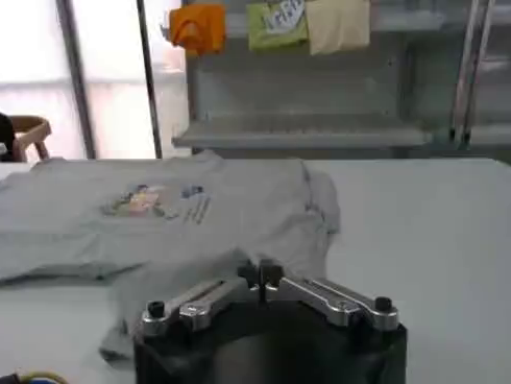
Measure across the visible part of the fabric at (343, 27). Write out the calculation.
Actual span ≈ 18.5 cm
Endpoints: (309, 27), (369, 27)
Span in pixels = 369 − 309 = 60 px
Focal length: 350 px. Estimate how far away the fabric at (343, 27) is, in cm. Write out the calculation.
Depth = focal length × actual span / span in pixels = 350 × 18.5 / 60 = 107.9 cm
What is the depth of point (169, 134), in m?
1.318
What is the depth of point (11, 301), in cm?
30.4
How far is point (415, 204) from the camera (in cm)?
47.1
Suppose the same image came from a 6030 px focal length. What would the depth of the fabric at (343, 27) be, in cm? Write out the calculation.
Depth = focal length × actual span / span in pixels = 6030 × 18.5 / 60 = 1859.2 cm
